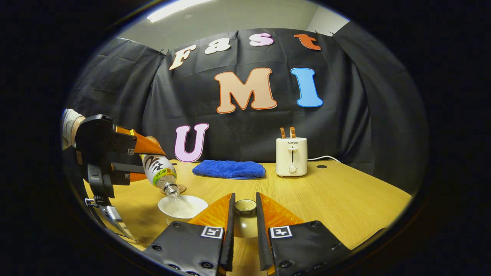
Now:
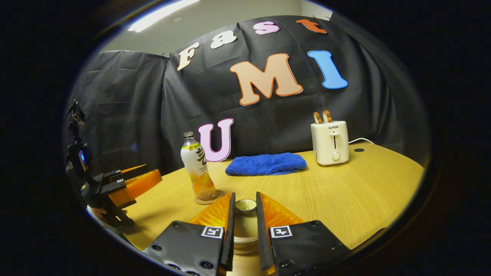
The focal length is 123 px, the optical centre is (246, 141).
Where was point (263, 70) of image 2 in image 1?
[244, 82]
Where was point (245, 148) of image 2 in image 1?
[215, 152]
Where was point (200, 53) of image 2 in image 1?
[193, 56]
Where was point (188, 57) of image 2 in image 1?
[182, 58]
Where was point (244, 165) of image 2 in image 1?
[210, 167]
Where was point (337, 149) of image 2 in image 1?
[294, 163]
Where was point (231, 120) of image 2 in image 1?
[206, 125]
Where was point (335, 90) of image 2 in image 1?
[308, 108]
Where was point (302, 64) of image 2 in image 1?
[282, 80]
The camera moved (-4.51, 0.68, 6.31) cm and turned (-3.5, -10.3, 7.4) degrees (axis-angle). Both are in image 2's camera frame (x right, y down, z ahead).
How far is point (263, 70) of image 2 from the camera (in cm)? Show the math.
Same point in image 1: (244, 82)
Lens distortion: too large to triangulate
Estimated depth ≈ 64.8 cm
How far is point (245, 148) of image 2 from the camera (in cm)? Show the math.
Same point in image 1: (215, 152)
Lens distortion: small
With the camera's turn undone = (215, 152) rotated by (3.5, 10.3, -7.4) degrees = (239, 147)
Parallax in x = 239 − 245 = -6 px, too small to triangulate
Estimated depth ≈ 82.6 cm
